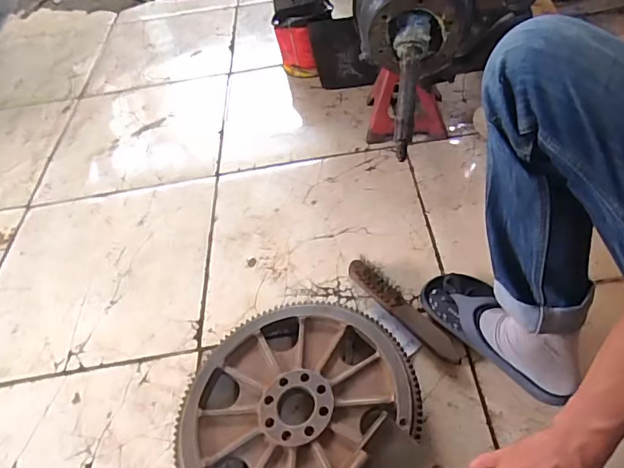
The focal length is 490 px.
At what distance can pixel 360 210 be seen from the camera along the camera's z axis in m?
0.93

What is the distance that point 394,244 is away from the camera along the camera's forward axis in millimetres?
862

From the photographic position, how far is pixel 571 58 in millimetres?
392

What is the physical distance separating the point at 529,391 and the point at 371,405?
214 millimetres

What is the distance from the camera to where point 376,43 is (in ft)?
2.40

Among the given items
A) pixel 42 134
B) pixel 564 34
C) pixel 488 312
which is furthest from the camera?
pixel 42 134

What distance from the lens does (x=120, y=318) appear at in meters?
0.87

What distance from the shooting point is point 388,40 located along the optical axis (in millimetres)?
730

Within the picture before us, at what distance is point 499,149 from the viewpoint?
47.5 cm

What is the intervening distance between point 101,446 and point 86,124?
0.81 m

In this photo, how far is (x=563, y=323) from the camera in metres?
0.54

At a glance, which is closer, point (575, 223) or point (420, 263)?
point (575, 223)

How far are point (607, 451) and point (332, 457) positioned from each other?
32.6 cm

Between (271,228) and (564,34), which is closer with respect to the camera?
(564,34)

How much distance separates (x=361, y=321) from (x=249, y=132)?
59.7 cm

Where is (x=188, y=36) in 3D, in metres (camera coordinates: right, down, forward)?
(-0.369, -0.603, 1.504)

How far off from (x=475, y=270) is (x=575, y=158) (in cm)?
39.9

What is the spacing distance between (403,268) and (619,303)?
0.35 meters

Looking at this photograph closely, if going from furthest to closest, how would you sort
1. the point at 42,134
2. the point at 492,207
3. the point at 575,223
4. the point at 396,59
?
the point at 42,134 > the point at 396,59 > the point at 492,207 > the point at 575,223

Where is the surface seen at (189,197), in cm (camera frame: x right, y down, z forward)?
(-25.1, -7.9, 105.3)

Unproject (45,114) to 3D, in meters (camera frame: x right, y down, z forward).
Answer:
(-0.667, -0.306, 1.308)

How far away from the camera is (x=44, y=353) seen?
0.85 metres

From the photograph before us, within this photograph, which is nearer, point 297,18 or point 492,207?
point 492,207
